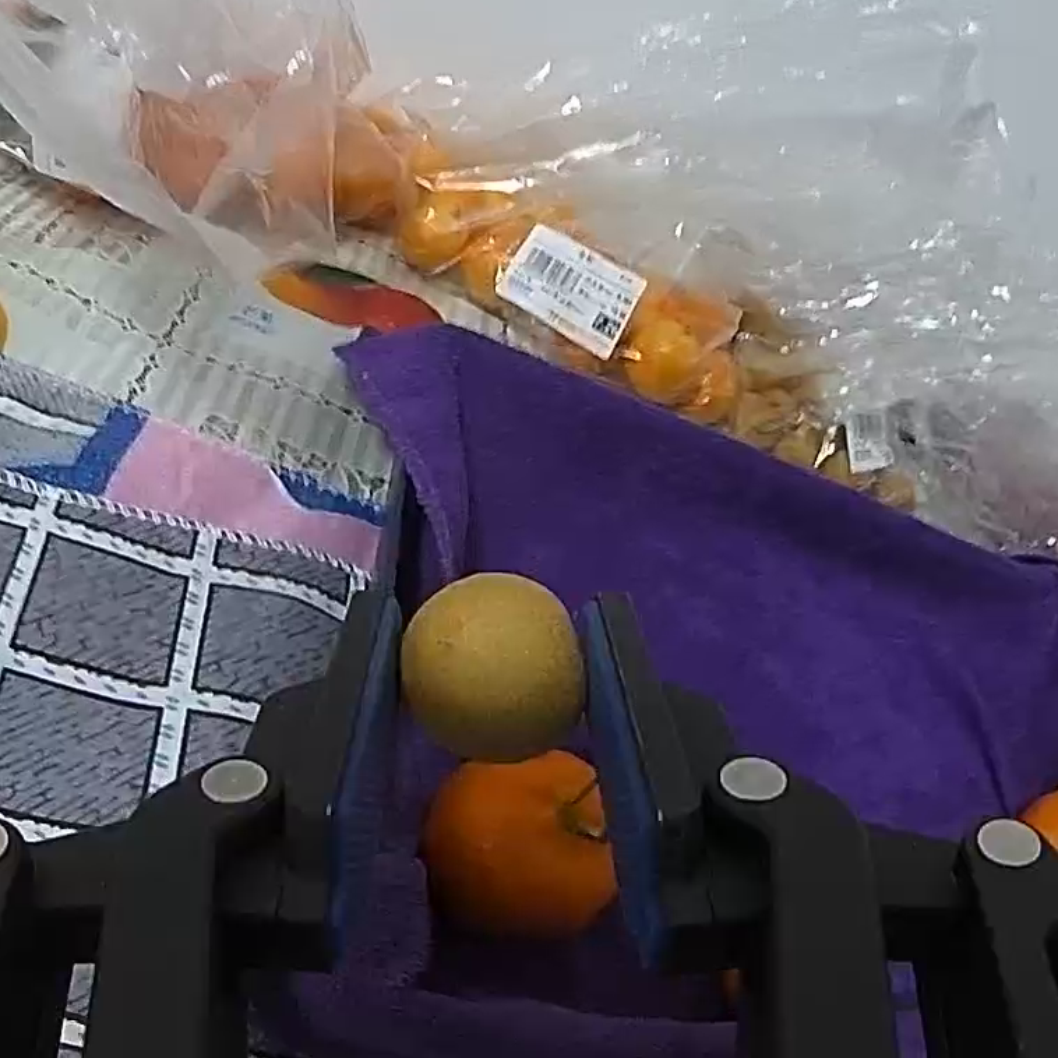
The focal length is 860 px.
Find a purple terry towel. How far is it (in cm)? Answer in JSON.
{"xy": [909, 667], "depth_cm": 29.9}
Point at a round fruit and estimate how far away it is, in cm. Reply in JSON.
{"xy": [490, 649], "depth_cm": 10.7}
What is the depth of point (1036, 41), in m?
0.38
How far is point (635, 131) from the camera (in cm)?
35.6
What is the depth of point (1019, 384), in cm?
35.1
